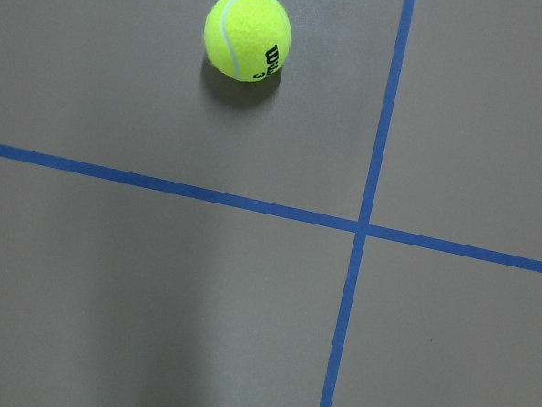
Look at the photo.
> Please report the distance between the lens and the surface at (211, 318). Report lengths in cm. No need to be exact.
36
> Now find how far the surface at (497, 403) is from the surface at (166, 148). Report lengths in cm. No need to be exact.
37
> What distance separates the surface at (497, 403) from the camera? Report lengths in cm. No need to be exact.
38
